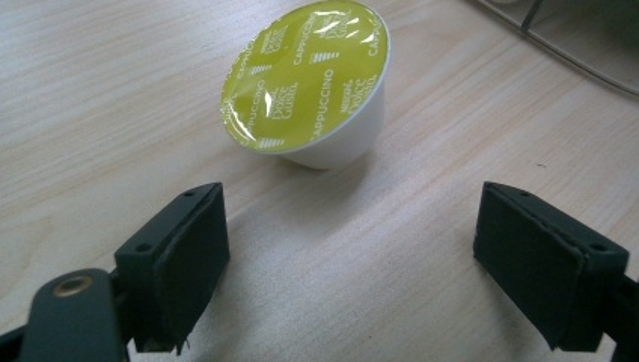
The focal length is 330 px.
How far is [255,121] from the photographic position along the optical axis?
92 mm

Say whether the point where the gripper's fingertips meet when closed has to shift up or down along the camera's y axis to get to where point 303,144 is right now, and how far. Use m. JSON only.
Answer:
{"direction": "up", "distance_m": 0.017}

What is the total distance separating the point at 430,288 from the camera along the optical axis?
0.10 m

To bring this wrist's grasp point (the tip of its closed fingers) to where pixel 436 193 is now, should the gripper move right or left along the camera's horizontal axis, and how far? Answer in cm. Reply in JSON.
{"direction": "right", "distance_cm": 3.1}

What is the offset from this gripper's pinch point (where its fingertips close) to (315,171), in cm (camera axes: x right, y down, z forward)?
(-1.1, -1.1, 0.5)

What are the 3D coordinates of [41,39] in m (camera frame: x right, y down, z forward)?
(-0.131, -0.066, 0.153)

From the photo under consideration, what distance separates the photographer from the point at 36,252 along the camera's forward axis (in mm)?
104

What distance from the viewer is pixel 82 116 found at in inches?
5.15

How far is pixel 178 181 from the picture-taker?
0.12 m

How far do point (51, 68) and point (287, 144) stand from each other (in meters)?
0.13

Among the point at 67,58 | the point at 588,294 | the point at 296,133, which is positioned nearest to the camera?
the point at 588,294

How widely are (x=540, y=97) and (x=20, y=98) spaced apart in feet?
0.71

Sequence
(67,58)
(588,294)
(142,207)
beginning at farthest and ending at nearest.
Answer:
(67,58) > (142,207) > (588,294)

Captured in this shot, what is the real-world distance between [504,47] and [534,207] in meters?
0.11

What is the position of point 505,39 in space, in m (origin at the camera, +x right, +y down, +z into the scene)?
(0.088, -0.067, 0.154)

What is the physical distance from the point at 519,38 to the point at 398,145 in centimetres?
8.9

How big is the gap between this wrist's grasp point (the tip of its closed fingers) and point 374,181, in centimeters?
1.3

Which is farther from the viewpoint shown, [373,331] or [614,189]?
[614,189]

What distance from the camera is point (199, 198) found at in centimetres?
7.9

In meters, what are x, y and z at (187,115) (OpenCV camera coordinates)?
(-0.053, -0.027, 0.131)

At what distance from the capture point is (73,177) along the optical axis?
11.7 cm

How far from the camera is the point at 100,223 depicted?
0.11 metres

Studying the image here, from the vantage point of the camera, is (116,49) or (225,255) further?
(116,49)

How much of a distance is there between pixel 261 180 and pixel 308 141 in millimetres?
38

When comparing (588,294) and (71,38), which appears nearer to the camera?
(588,294)

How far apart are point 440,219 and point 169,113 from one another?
11.1 centimetres

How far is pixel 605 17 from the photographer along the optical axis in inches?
6.28
